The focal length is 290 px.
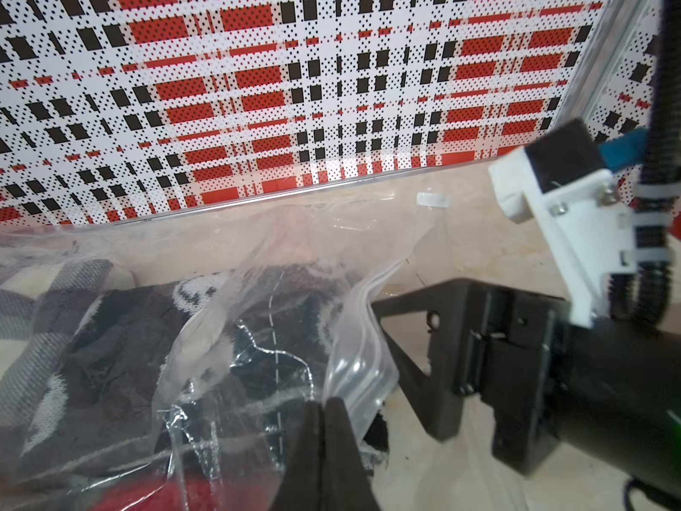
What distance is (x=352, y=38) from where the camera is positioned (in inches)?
16.84

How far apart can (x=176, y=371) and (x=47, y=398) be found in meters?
0.111

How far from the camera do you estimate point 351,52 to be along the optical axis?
17.30 inches

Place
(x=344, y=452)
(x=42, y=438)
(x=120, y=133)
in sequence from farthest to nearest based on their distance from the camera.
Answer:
(x=120, y=133) → (x=42, y=438) → (x=344, y=452)

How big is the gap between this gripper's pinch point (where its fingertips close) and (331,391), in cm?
2.3

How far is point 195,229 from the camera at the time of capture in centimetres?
45.3

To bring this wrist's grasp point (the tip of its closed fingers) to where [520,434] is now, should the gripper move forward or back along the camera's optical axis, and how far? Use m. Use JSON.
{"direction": "forward", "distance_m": 0.023}

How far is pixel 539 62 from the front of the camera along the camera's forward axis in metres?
0.516

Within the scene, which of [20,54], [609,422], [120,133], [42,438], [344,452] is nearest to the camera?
[344,452]

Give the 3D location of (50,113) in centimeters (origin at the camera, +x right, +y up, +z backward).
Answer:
(-41.6, 19.1, -37.9)

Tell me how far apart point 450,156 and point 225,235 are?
461 mm

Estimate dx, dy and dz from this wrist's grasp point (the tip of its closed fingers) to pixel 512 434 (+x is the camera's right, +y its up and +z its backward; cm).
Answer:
(7.5, -1.7, -2.5)

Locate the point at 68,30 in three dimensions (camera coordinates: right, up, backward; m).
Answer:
(-0.340, 0.263, -0.331)

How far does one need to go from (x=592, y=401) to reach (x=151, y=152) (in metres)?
0.575

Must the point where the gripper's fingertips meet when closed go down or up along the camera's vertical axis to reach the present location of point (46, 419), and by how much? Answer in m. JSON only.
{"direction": "down", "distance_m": 0.074}

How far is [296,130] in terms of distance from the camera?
50.0 cm

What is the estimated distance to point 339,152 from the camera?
1.804 feet

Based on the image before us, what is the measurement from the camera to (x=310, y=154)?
537mm

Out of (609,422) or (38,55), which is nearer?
(609,422)

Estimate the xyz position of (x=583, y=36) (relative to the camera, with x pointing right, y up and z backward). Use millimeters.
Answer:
(399, 339, -501)

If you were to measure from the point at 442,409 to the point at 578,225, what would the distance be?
0.334 ft

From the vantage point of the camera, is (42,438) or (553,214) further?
(42,438)

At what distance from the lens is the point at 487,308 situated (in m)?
0.126

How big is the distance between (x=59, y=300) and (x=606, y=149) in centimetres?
44.3

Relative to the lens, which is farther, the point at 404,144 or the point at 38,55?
the point at 404,144

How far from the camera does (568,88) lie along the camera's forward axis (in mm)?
553

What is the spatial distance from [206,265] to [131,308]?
0.131m
